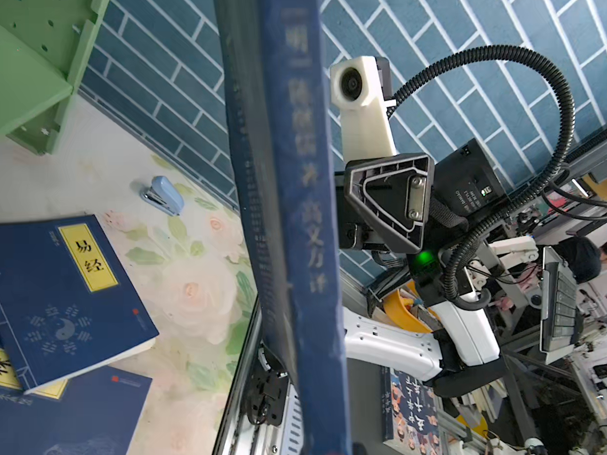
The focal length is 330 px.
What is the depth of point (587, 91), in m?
0.551
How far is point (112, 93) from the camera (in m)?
0.602
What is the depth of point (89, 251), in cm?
41.6
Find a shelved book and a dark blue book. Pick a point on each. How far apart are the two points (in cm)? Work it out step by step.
Shelved book: at (410, 418), depth: about 71.1 cm
Dark blue book: at (70, 316), depth: about 36.6 cm
Offset in the image plane: about 52.5 cm
Depth offset = 71.1 - 36.6 = 34.5 cm
Distance = sqrt(offset in the image plane^2 + depth offset^2) = sqrt(52.5^2 + 34.5^2) = 62.8 cm
